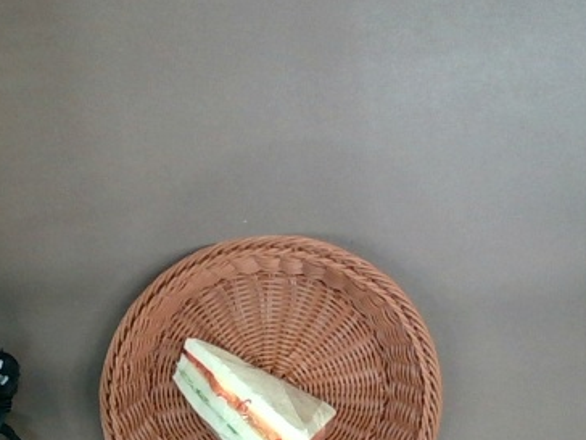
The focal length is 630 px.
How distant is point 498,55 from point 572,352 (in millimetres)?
282

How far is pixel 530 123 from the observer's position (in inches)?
22.50

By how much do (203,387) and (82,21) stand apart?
1.063ft

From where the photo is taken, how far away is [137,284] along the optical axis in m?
0.56

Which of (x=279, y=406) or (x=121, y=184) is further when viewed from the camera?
(x=121, y=184)

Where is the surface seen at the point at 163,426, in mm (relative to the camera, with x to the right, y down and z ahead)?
(-121, 192, 562)

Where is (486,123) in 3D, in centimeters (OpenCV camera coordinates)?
(16.9, -8.3, 56.8)

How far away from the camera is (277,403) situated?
0.48m

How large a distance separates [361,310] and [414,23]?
24.9 centimetres

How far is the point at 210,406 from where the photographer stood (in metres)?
0.51

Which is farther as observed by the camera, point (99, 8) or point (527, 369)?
point (527, 369)

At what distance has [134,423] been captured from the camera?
538mm

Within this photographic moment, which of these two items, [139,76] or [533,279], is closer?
[139,76]

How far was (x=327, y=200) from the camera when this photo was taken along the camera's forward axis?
0.56m

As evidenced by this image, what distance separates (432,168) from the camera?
22.37 inches

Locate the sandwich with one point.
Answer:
(253, 413)

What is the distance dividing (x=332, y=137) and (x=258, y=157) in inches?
2.63

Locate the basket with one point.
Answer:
(361, 323)

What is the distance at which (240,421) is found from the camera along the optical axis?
0.49m
